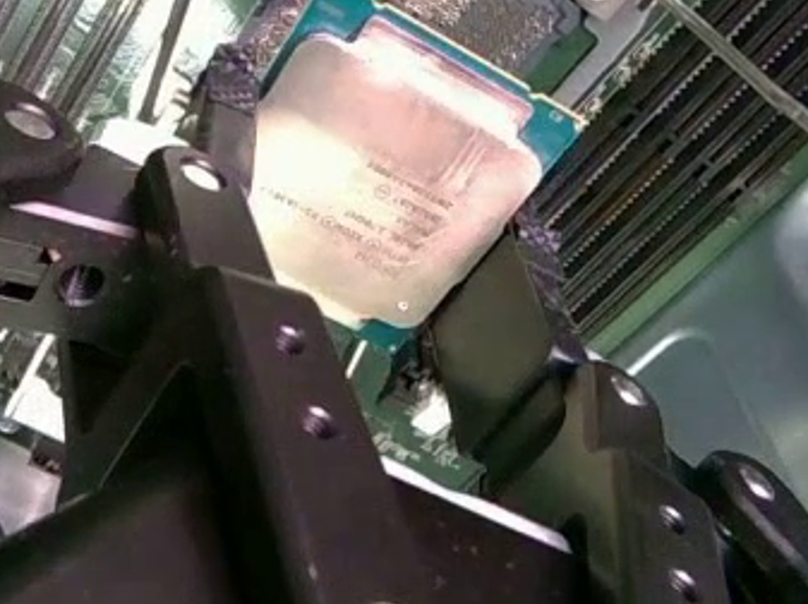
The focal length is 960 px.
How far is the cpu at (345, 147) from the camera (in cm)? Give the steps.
Physical size ≈ 4.3 cm
Edges: (261, 95), (492, 240)
Size in the image = √((492 − 261)² + (240 − 95)²) = 273 px
Depth = focal length × physical size ÷ size in the image = 960 × 4.3 ÷ 273 = 15.1 cm
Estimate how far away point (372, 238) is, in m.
0.148
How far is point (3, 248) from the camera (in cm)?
10.0
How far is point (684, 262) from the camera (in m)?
0.210
